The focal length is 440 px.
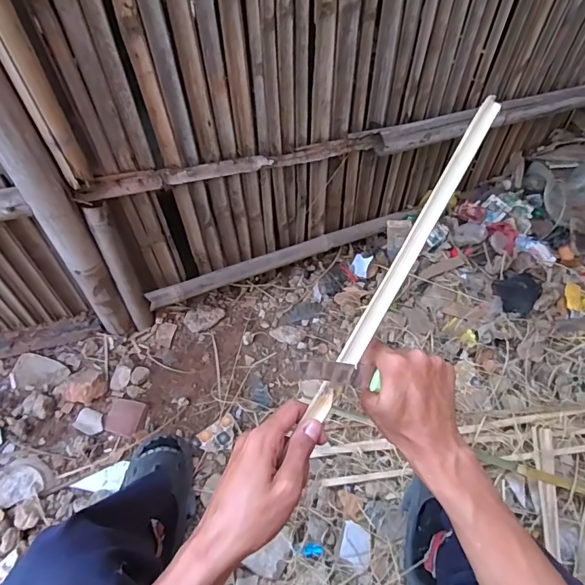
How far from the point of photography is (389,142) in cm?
107.8

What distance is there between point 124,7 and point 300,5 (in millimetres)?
307

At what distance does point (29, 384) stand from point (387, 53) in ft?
3.849

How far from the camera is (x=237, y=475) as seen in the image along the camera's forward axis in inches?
14.25

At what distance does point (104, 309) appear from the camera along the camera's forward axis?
3.627 ft

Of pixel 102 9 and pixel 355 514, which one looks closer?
pixel 102 9

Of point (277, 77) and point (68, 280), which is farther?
point (68, 280)

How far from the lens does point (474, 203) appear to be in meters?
1.393

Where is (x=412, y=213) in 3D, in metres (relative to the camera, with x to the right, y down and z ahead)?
(0.369, -0.242, 1.347)

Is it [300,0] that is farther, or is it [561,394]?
[561,394]

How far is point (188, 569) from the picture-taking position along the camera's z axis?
12.96 inches

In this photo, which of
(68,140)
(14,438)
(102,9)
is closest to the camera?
(102,9)

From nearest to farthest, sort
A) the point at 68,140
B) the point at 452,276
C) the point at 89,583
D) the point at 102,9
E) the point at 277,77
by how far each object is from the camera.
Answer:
the point at 89,583, the point at 102,9, the point at 68,140, the point at 277,77, the point at 452,276

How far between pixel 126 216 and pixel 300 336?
0.526 metres

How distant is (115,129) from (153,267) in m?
0.368

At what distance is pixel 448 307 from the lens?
121.5cm

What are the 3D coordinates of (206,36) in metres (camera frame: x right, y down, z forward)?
(-0.153, -0.458, 0.799)

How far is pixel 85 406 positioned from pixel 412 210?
1052 millimetres

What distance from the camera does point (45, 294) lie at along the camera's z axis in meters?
1.130

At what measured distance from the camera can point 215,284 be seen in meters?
1.198

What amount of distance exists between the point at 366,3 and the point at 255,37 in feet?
0.770

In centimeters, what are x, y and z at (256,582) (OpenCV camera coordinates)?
(-6.9, 56.7, 86.5)

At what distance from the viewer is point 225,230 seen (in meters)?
1.141
